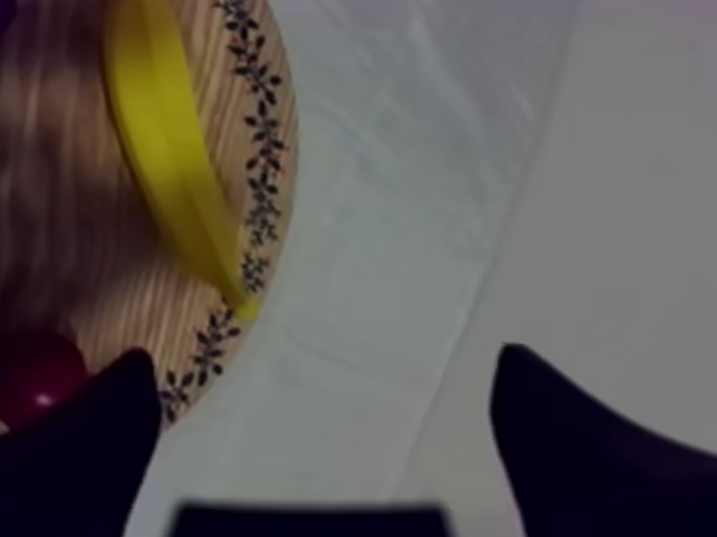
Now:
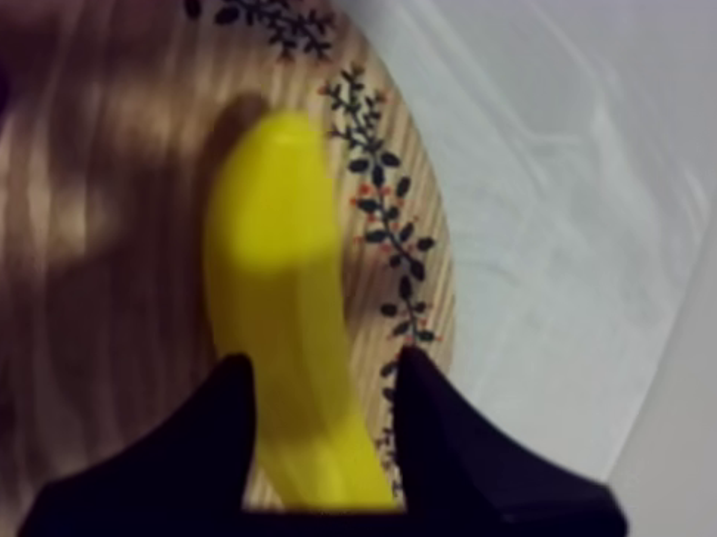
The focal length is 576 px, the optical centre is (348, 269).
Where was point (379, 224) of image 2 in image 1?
[244, 63]
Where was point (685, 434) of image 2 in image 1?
[521, 296]
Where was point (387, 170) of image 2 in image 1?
[249, 30]
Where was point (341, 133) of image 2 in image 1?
[221, 5]
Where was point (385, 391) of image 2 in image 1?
[250, 180]
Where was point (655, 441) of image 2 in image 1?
[496, 304]
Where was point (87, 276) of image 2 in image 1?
[66, 72]
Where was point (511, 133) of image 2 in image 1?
[338, 23]
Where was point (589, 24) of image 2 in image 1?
out of view
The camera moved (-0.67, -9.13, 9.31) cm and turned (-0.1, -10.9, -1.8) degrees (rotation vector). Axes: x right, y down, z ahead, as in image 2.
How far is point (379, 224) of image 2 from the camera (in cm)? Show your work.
Match in image 1: (244, 63)
Lens distortion: too large to triangulate
Depth by eye: about 18.5 cm
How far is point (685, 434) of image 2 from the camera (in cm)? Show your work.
Match in image 1: (521, 296)
Lens distortion: too large to triangulate
Depth by eye: about 35.1 cm
